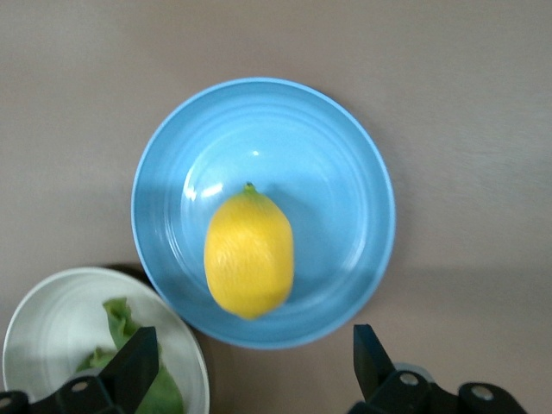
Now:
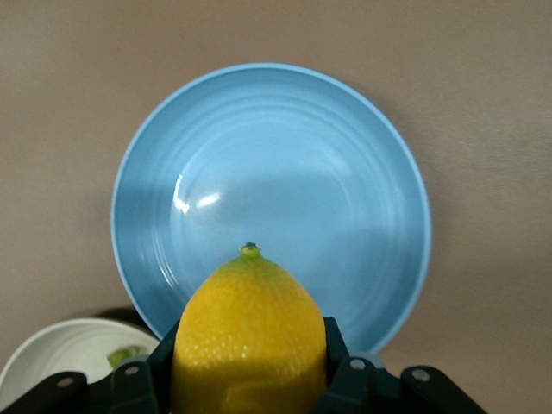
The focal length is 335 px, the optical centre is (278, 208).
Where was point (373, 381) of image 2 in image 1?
on the gripper
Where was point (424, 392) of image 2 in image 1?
on the gripper
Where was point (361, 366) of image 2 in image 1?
on the gripper
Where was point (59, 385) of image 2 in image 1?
on the gripper
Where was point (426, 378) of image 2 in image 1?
on the gripper
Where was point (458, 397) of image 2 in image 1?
on the gripper
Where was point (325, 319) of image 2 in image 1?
on the gripper
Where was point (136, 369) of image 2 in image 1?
on the gripper
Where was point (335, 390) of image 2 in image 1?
on the gripper
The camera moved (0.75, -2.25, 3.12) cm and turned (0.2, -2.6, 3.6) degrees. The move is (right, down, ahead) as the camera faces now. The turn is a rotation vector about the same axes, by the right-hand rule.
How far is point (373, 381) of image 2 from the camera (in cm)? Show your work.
Same point in image 1: it moves with the camera, so can't triangulate
Depth by eye ≈ 10.2 cm
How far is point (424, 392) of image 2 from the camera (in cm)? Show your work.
Same point in image 1: it moves with the camera, so can't triangulate
Depth by eye ≈ 9.6 cm
